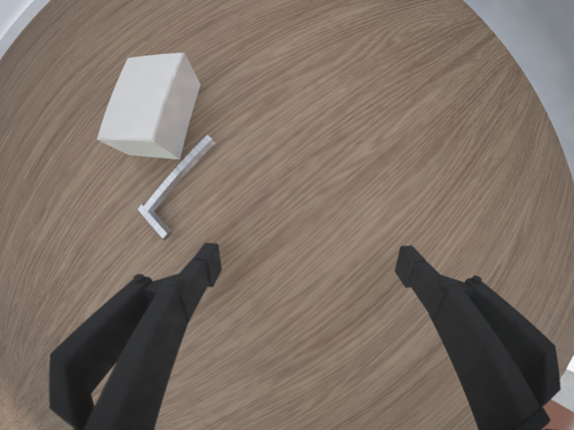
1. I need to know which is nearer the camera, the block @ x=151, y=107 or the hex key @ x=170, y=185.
block
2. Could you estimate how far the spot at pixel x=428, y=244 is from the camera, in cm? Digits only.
13
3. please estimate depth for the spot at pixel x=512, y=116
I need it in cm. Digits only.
14
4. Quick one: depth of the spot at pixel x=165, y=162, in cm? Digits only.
12
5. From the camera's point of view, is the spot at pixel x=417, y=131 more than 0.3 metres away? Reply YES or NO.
NO
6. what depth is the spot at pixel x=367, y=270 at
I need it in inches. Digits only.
5
